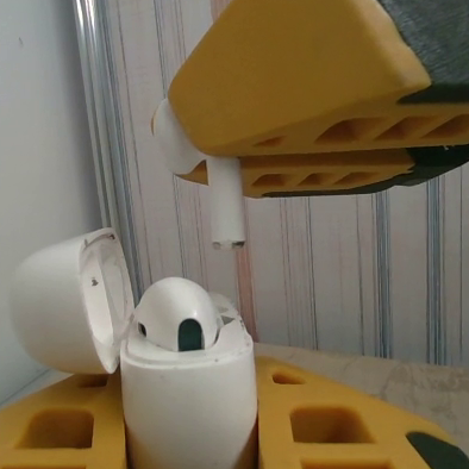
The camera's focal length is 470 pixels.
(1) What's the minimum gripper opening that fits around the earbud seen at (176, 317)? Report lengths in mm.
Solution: 13 mm
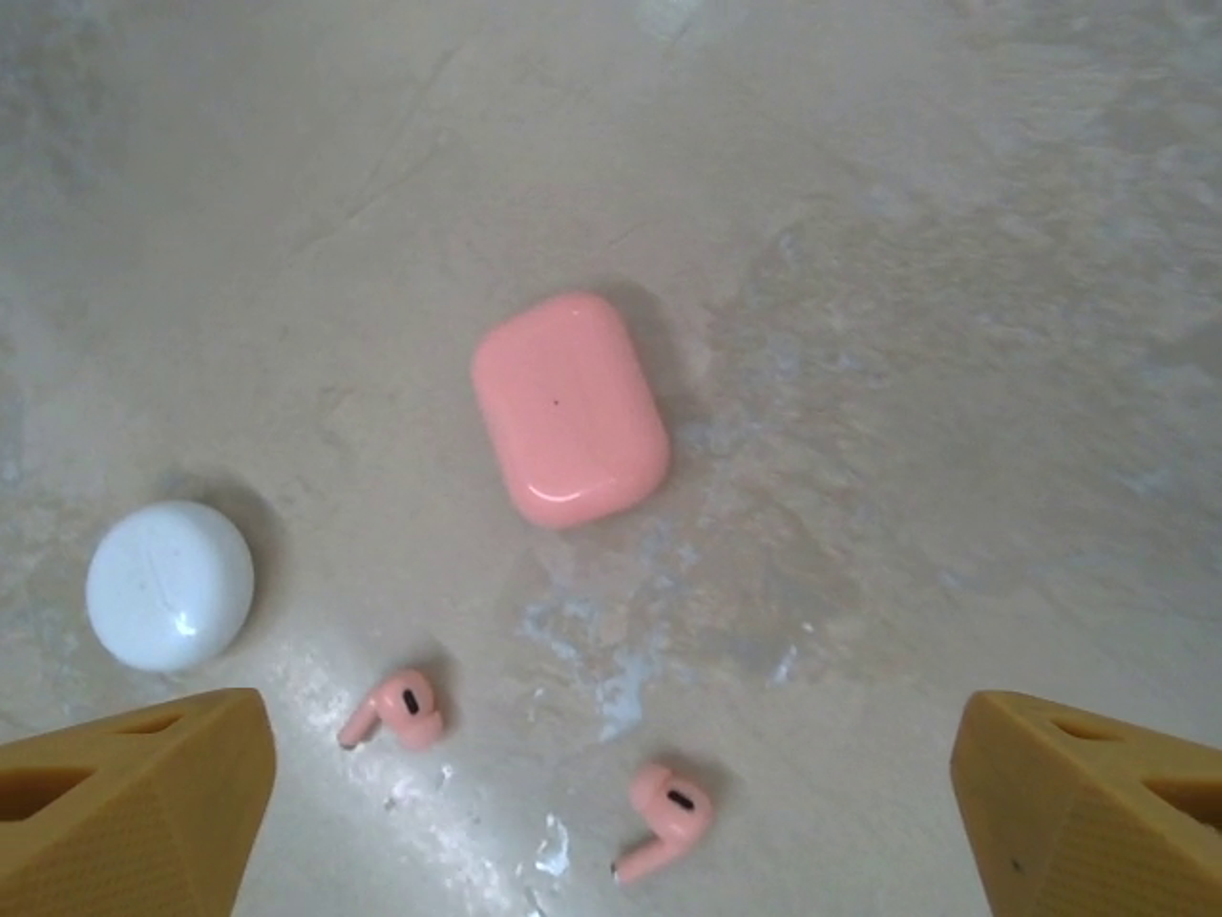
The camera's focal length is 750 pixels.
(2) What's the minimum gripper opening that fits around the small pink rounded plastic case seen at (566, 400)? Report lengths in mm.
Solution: 43 mm
